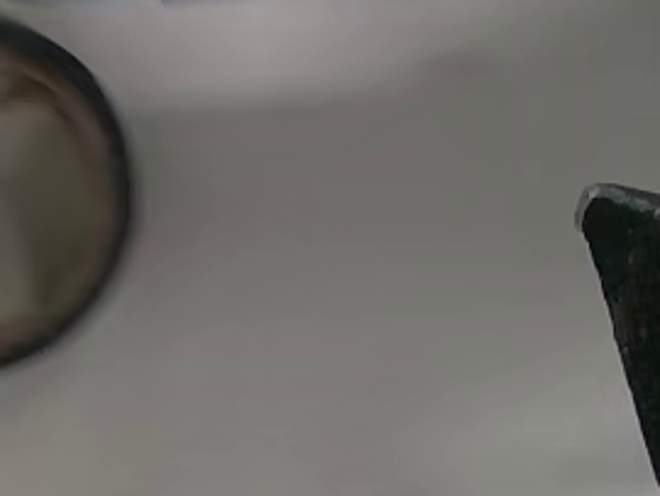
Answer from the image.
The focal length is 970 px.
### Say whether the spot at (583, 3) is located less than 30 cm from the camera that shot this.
Yes

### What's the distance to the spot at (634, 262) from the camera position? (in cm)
9.9 cm

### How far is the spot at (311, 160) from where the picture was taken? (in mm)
123 mm

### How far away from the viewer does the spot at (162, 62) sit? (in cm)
11.7 cm

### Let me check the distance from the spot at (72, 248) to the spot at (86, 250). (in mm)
2 mm

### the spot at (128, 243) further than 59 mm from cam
Yes

